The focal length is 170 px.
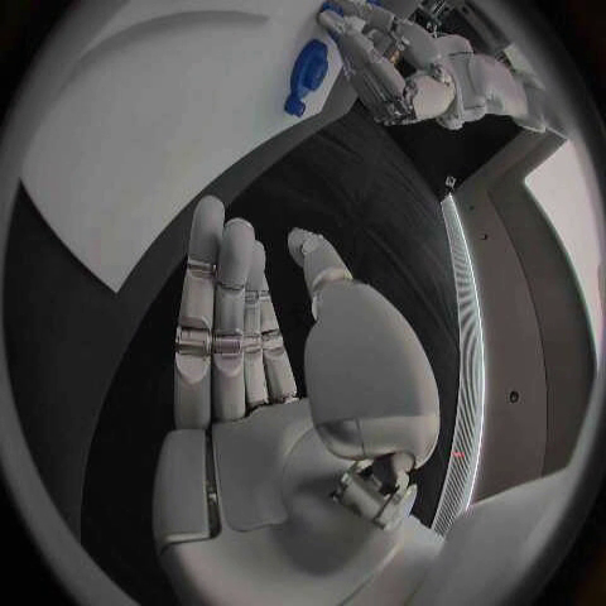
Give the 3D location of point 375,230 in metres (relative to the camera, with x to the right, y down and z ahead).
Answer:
(0.465, -0.346, 0.932)

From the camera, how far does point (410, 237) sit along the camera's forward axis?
1132 mm

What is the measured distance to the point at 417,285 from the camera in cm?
100.9

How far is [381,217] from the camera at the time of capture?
3.285 feet

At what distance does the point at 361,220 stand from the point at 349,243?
200 mm

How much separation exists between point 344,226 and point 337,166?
1.310 feet

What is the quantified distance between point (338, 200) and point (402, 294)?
1.879ft

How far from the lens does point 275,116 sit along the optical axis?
15.5cm

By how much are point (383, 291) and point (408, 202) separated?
102.9 centimetres

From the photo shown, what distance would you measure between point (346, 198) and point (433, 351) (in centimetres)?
99.0

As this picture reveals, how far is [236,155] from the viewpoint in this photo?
0.143 metres

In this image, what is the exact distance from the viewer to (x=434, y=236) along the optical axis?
4.666ft

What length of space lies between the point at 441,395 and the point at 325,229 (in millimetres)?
1171

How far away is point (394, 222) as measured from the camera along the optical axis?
3.502ft

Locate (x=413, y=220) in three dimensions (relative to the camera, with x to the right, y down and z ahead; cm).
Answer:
(102.0, -58.2, 124.5)

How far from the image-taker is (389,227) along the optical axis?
1017mm

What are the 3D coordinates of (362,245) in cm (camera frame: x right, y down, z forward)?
(33.9, -23.9, 84.2)

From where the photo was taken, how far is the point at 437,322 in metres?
1.032
